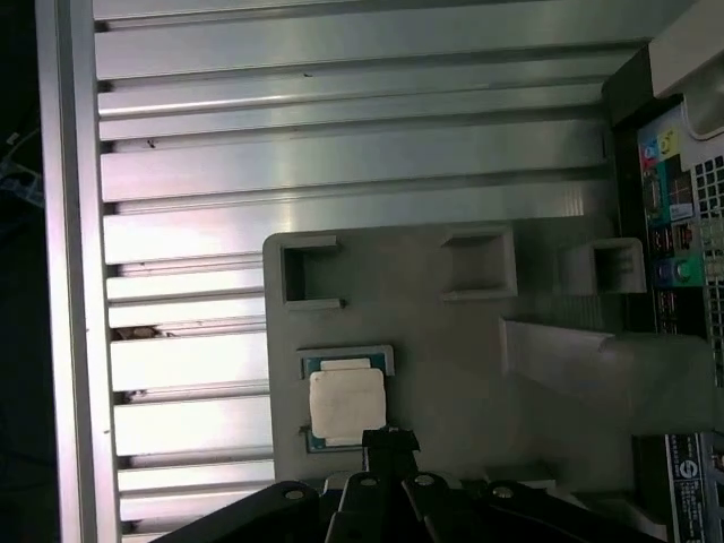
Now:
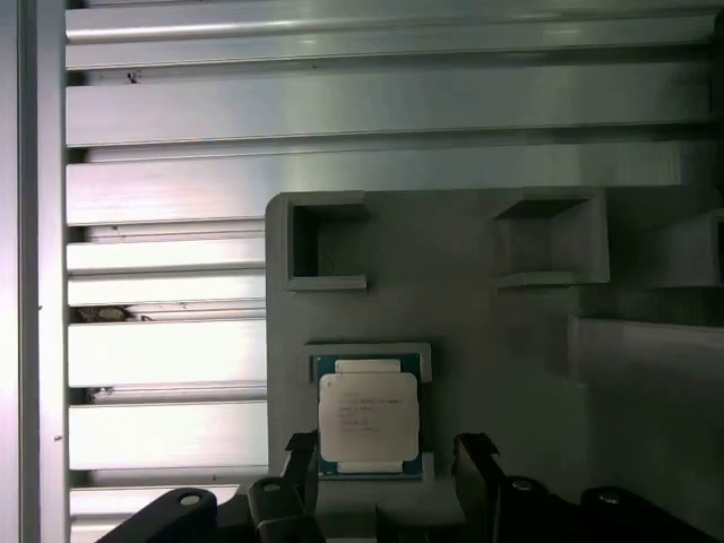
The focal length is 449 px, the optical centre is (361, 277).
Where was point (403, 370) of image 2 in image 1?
[372, 366]
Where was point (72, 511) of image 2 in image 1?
[120, 488]
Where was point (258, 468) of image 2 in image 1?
[265, 449]
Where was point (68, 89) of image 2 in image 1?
[102, 156]
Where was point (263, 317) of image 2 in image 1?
[263, 329]
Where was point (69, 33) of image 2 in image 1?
[101, 111]
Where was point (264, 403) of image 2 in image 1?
[267, 397]
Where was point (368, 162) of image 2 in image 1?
[340, 206]
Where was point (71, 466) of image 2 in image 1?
[118, 453]
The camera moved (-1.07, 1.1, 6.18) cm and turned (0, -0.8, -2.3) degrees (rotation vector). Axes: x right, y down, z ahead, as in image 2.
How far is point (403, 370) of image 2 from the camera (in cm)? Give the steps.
Same point in image 1: (372, 366)
Lens distortion: small
Corrected for the turn = (372, 366) rotated by (0, 0.8, 2.3) degrees = (375, 367)
Shift in x = 375 − 403 = -28 px
Pixels from centre = 375 − 361 = 14 px
Depth = (focal length × move right − pixels from centre × move ahead) / shift = (449 × (-1.07) − 14 × 6.18) / (-28) = (-480.43 − 86.52) / (-28) = -566.95 / (-28) = 20.2 cm
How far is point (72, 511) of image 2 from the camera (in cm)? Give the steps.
Same point in image 1: (120, 488)
Lens distortion: small
Corrected for the turn = (120, 488) rotated by (0, 0.8, 2.3) degrees = (120, 477)
Shift in x = 120 − 72 = 48 px
Pixels from centre = 120 − 361 = -241 px
Depth = (focal length × move right − pixels from centre × move ahead) / shift = (449 × (-1.07) − (-241) × 6.18) / 48 = (-480.43 − (-1489.38)) / 48 = 1008.95 / 48 = 21.0 cm
